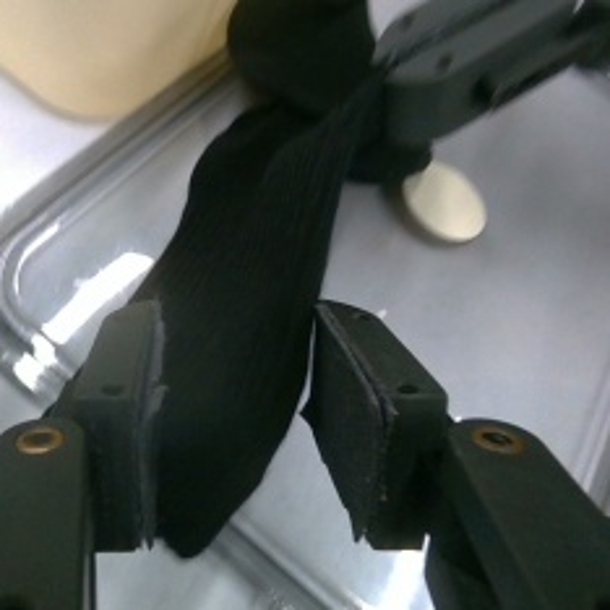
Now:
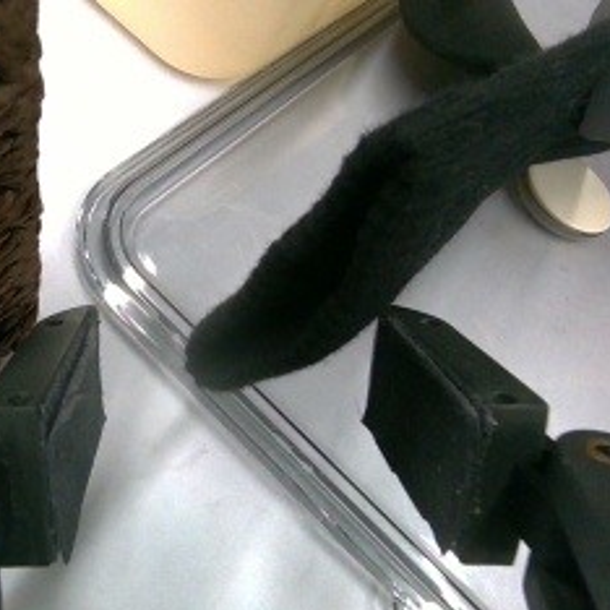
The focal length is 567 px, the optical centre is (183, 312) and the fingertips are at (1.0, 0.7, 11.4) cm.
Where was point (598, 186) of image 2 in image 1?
[466, 195]
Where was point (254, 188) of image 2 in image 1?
[137, 231]
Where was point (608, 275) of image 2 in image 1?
[484, 276]
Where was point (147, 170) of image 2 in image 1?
[28, 216]
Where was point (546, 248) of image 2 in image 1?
[424, 258]
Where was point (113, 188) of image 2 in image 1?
out of view
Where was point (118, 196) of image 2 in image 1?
[2, 241]
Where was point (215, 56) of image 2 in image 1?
[93, 97]
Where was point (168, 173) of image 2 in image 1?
[50, 217]
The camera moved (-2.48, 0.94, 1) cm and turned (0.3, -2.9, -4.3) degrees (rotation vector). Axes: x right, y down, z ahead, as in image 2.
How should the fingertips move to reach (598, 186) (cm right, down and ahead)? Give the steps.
Match in image 1: (466, 195)
Lens distortion: small
With the camera's turn undone = (466, 195) rotated by (-0.3, 2.9, 4.3) degrees = (511, 218)
Parallax in x = 511 - 598 = -87 px
Pixels from centre = 511 - 183 = 328 px
Depth = (focal length × move right - pixels from centre × move ahead) / parallax = (567 × (-2.48) - 328 × 1) / (-87) = (-1406.16 - 328) / (-87) = -1734.16 / (-87) = 19.9 cm
Right of the camera ≈ 14.7 cm
Down from the camera ≈ -4.5 cm
From the fingertips = (right, down, depth) - fingertips = (14.7, -4.5, 19.9) - (1.0, 0.7, 11.4) = (13.7, -5.2, 8.5) cm
If I closed now, would that point be between the fingertips? no
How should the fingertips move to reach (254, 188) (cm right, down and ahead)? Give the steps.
Match in image 1: (137, 231)
Lens distortion: small
With the camera's turn undone = (137, 231) rotated by (-0.3, 2.9, 4.3) degrees = (172, 232)
Parallax in x = 172 - 254 = -82 px
Pixels from centre = 172 - 183 = -11 px
Depth = (focal length × move right - pixels from centre × move ahead) / parallax = (567 × (-2.48) - (-11) × 1) / (-82) = (-1406.16 - (-11)) / (-82) = -1395.16 / (-82) = 17.0 cm
Right of the camera = (x - centre x) × depth / focal length = (254 - 183) × 17.0 / 567 = 2.1 cm
Down from the camera = (y - centre y) × depth / focal length = (188 - 312) × 17.0 / 567 = -3.7 cm
From the fingertips = (right, down, depth) - fingertips = (2.1, -3.7, 17.0) - (1.0, 0.7, 11.4) = (1.1, -4.4, 5.6) cm
If I closed now, would that point be between the fingertips? no
